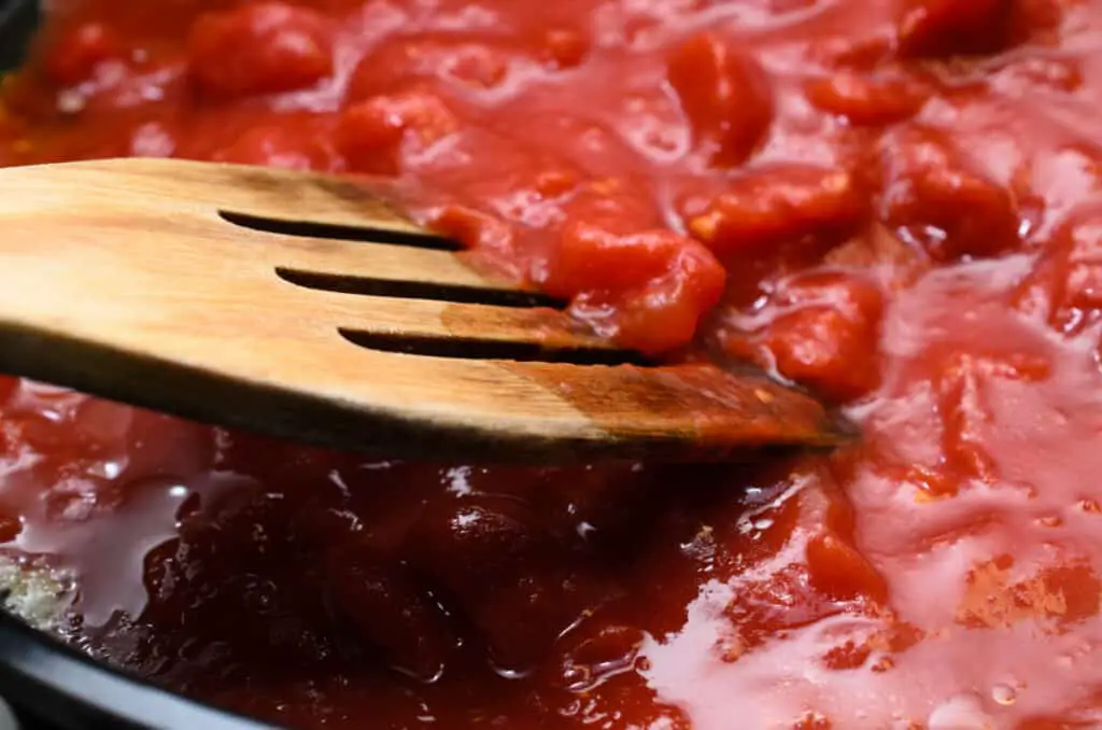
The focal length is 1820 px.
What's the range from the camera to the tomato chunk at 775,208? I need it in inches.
~9.0 inches
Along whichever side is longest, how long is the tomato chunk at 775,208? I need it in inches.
~0.9 inches
